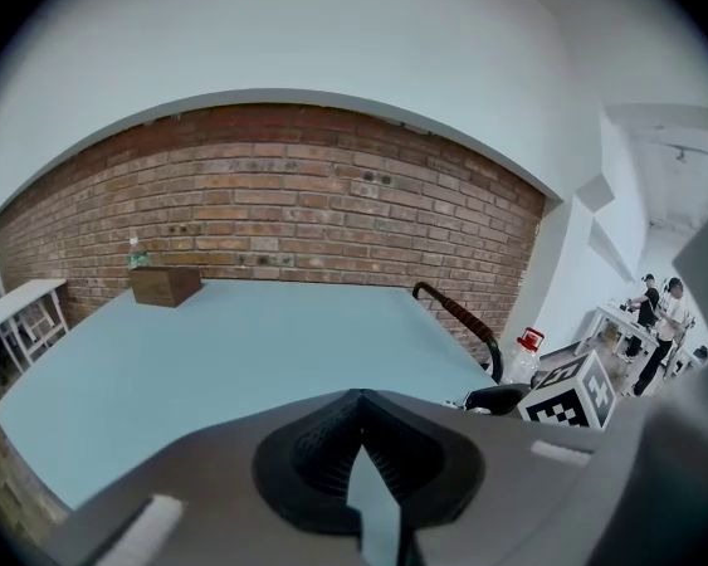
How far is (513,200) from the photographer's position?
2.588 feet

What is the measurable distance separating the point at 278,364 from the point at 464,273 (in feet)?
3.03

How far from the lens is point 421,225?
76.7cm

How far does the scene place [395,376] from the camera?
0.35 meters

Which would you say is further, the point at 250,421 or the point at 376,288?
the point at 376,288

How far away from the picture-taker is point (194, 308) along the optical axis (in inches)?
18.68

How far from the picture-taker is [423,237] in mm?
784

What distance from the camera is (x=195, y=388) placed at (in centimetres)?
25.2

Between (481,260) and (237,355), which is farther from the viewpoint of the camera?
(481,260)

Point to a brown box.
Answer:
(165, 287)

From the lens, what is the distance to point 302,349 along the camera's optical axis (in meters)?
0.40

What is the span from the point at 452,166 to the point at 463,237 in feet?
1.06

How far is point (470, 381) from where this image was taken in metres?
0.34

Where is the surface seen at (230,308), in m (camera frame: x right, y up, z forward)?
(-0.369, -0.073, 0.510)

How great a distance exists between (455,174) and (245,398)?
1014mm

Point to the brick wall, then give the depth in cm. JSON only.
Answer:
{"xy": [286, 188], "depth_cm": 63.4}

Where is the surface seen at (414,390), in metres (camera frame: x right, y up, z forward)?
(0.115, -0.205, 0.319)

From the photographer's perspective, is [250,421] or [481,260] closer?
[250,421]

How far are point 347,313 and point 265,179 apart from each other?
1.827 feet
